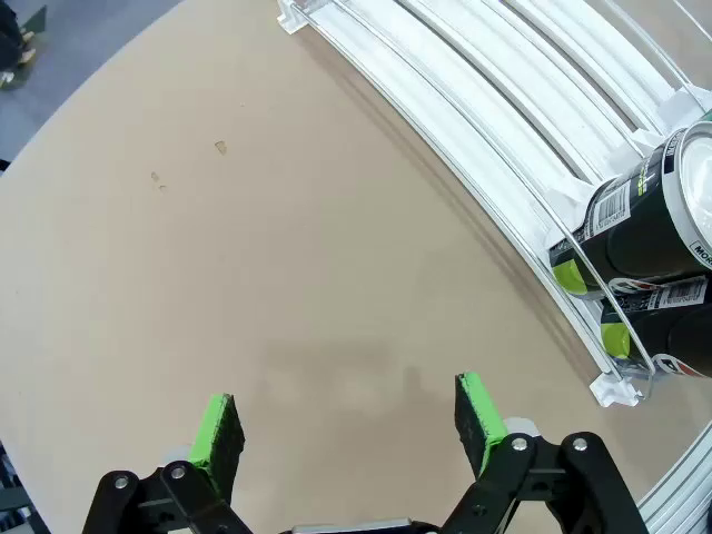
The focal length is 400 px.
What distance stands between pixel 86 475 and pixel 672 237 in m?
0.410

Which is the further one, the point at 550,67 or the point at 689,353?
the point at 550,67

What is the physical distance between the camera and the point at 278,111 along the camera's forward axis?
27.6 cm

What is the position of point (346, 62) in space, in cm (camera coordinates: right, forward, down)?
(-0.6, 27.8, -15.8)

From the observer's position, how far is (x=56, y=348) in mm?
270

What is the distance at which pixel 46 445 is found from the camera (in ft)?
0.853

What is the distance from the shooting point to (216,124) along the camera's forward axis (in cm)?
28.0

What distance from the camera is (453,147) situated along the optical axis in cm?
25.3

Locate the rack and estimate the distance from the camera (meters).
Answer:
(501, 134), 0.251 meters

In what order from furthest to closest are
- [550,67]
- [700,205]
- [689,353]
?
[550,67] → [689,353] → [700,205]

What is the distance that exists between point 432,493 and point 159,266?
0.802 ft

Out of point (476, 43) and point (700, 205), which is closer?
point (700, 205)

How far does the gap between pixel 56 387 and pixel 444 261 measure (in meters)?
0.328

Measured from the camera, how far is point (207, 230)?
0.269m

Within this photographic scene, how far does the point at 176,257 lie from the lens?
0.880 feet

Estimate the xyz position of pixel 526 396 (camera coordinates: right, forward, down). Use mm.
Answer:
(110, 234, 80)

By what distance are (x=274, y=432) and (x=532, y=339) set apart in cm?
17.7

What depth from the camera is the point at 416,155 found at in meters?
0.262
